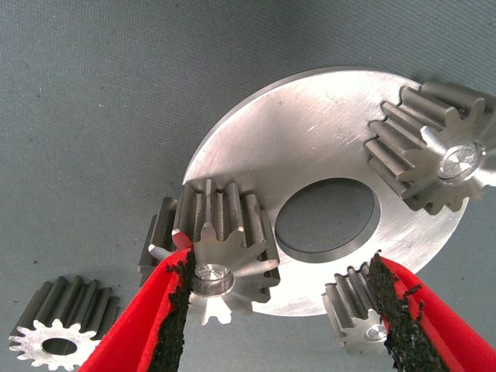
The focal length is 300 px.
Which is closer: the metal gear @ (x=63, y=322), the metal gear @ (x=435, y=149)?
The metal gear @ (x=435, y=149).

